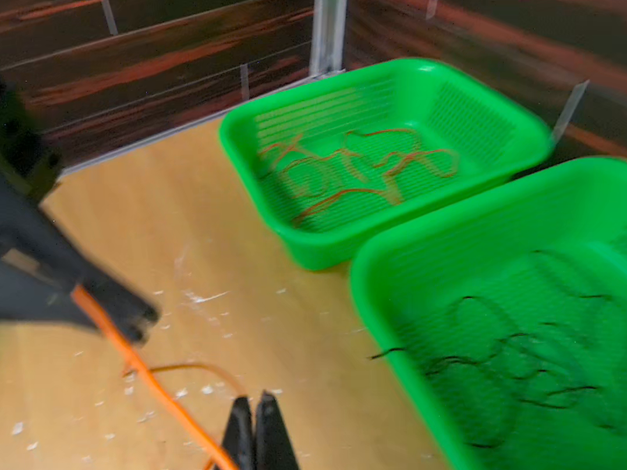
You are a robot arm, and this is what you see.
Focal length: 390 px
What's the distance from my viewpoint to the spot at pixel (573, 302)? ~0.477 m
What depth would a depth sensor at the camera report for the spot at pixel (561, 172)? ~0.474 m
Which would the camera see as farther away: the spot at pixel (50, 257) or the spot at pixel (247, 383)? the spot at pixel (247, 383)
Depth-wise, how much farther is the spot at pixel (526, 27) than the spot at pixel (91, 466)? ~0.163 m
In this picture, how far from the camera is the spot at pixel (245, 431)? ~0.082 m
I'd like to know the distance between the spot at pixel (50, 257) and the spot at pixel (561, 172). ~0.509 m
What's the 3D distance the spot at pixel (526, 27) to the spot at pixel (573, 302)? ~0.308 m
